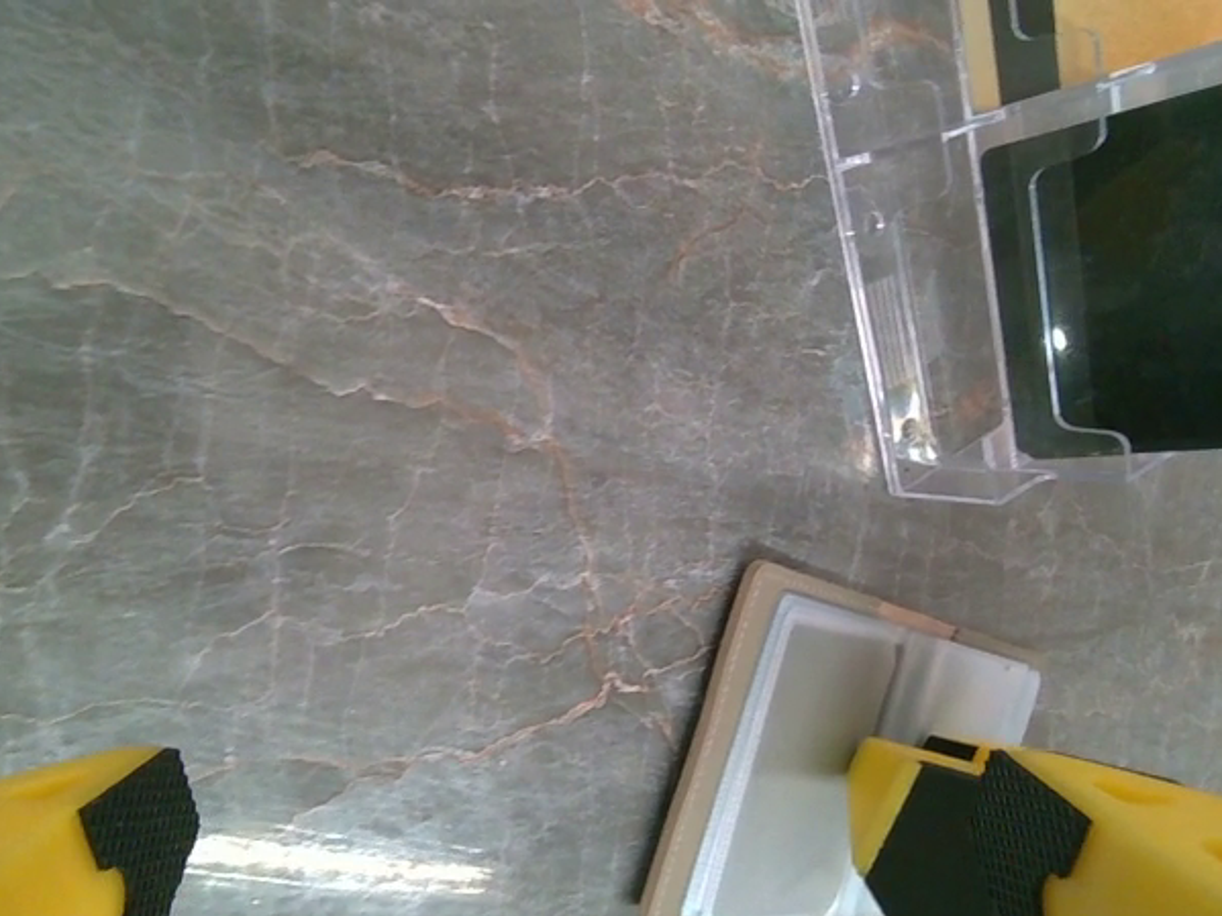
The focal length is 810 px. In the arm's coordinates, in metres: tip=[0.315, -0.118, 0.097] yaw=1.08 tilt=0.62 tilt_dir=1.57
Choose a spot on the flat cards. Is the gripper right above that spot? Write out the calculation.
Flat cards: at (804, 755)
Spot straight below the gripper: (361, 600)
Offset right in the image ≈ 0.123 m
Offset up in the image ≈ -0.067 m
Image right, in the arm's axes = (cos(yaw), sin(yaw)) = (cos(1.08), sin(1.08)) = (0.471, 0.882)
Image up, in the arm's axes = (-sin(yaw), cos(yaw)) = (-0.882, 0.471)
Move = offset right * image right + offset up * image up = 0.123 * (0.471, 0.882) + (-0.067) * (-0.882, 0.471) = (0.117, 0.077) m
Goal = tip + move = (0.315, -0.118) + (0.117, 0.077) = (0.432, -0.041) m
Length of the move = sqrt(0.117^2 + 0.077^2) = 0.140 m
Lined up (within 0.02 m)? 0.140 >= 0.02, so no
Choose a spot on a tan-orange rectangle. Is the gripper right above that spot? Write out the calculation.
Tan-orange rectangle: at (1074, 35)
Spot straight below the gripper: (361, 600)
Offset right in the image ≈ 0.160 m
Offset up in the image ≈ 0.121 m
Image right, in the arm's axes = (cos(yaw), sin(yaw)) = (cos(1.08), sin(1.08)) = (0.471, 0.882)
Image up, in the arm's axes = (-sin(yaw), cos(yaw)) = (-0.882, 0.471)
Move = offset right * image right + offset up * image up = 0.160 * (0.471, 0.882) + 0.121 * (-0.882, 0.471) = (-0.031, 0.198) m
Goal = tip + move = (0.315, -0.118) + (-0.031, 0.198) = (0.284, 0.080) m
Length of the move = sqrt((-0.031)^2 + 0.198^2) = 0.200 m
Lined up (within 0.02 m)? 0.200 >= 0.02, so no
